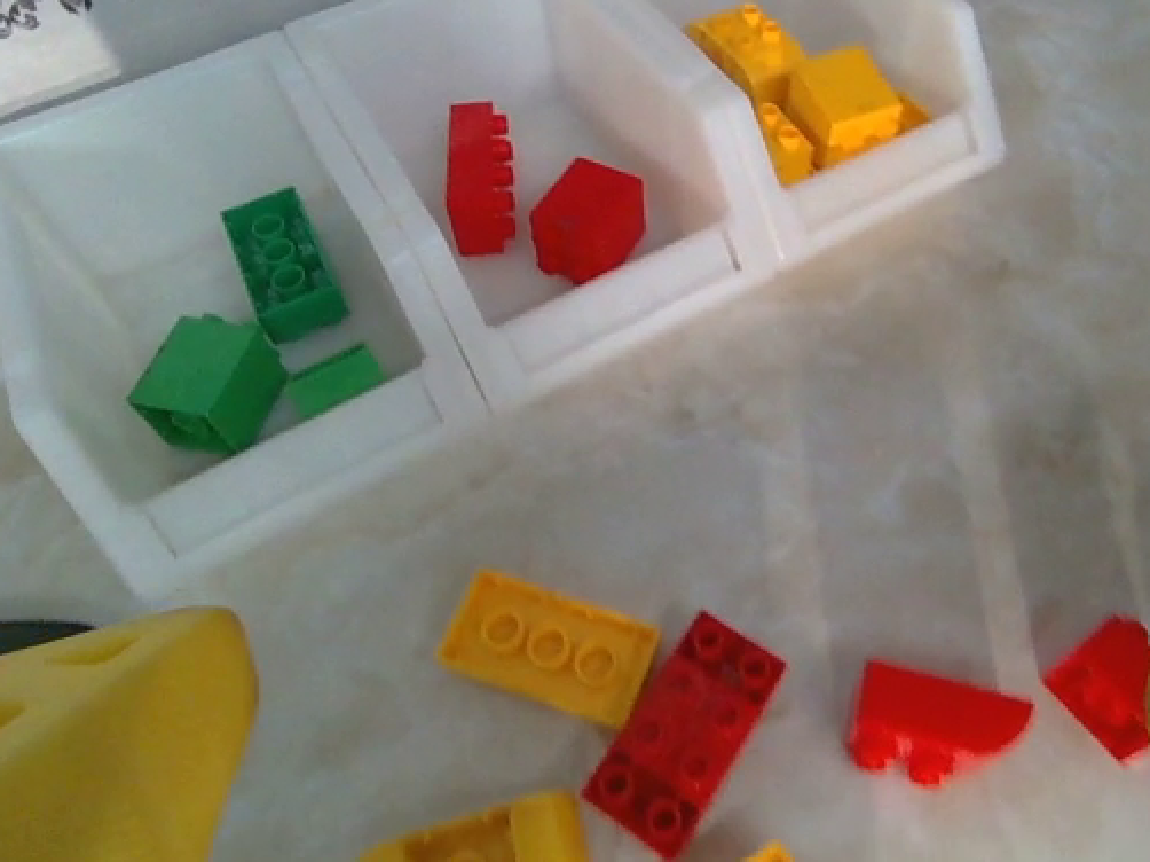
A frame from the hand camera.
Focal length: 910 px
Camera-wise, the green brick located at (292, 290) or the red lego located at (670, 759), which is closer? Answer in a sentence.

Looking at the green brick located at (292, 290) and the red lego located at (670, 759), what sits nearer the lens is the red lego.

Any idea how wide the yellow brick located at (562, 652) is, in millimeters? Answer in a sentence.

Side to side, the width of the yellow brick located at (562, 652) is about 31 mm.

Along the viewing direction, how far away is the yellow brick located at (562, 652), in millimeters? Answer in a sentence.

The camera is separated from the yellow brick located at (562, 652) by 283 mm.

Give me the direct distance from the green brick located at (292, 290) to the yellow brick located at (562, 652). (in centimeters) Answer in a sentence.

The yellow brick located at (562, 652) lies at a distance from the green brick located at (292, 290) of about 17.7 cm.

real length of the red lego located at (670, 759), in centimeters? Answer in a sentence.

The actual length of the red lego located at (670, 759) is close to 6.1 cm.

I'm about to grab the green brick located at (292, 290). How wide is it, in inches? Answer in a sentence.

To grasp the green brick located at (292, 290), the gripper must open about 1.2 in.

